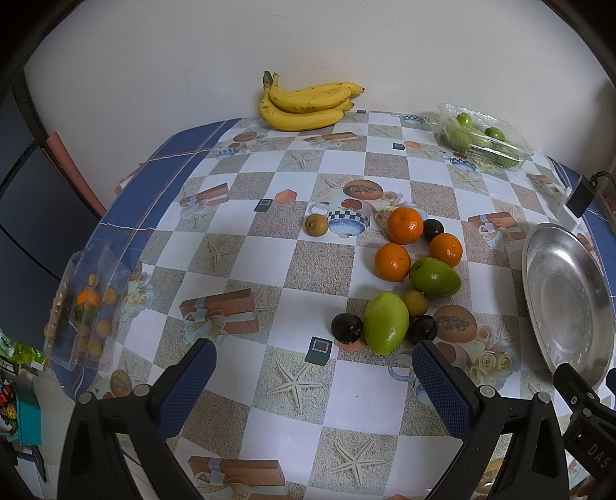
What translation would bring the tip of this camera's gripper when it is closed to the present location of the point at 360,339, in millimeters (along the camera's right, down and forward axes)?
(44, 27, 74)

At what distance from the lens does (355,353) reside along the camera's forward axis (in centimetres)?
20.0

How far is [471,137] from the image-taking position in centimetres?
28.9

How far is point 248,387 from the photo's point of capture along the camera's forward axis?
19.4 cm

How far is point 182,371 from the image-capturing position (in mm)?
75

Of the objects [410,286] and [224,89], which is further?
[224,89]

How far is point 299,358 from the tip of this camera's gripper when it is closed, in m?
0.086

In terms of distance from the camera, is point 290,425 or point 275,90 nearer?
point 290,425

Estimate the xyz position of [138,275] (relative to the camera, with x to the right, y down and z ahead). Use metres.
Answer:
(-0.255, 0.007, 0.280)

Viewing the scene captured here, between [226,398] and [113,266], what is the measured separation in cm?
26.1

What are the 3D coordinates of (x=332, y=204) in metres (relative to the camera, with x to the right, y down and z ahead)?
(0.025, -0.084, 0.291)

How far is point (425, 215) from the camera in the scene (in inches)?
10.46

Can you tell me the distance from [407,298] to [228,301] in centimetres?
18.0

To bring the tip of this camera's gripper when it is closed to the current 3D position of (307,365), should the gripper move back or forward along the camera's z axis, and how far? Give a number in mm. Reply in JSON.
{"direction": "forward", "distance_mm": 69}

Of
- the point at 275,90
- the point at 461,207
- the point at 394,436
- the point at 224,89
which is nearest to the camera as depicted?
the point at 394,436

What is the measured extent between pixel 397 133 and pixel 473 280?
309mm

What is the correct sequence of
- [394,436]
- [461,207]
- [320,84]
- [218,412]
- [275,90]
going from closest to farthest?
[394,436] → [218,412] → [461,207] → [275,90] → [320,84]

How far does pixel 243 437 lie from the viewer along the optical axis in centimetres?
16.9

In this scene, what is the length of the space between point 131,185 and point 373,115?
23.19 inches

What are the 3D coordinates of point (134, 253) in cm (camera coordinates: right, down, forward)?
(-28.9, -2.8, 30.5)

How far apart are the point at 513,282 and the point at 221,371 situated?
13.25 inches

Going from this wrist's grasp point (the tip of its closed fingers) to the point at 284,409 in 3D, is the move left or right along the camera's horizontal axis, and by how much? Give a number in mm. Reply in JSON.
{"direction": "left", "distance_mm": 24}

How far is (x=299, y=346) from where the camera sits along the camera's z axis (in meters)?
0.209

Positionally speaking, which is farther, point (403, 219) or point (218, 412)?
point (403, 219)

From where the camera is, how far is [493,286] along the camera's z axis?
8.17 inches

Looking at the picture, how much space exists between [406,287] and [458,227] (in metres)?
0.116

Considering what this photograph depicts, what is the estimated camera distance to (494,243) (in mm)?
232
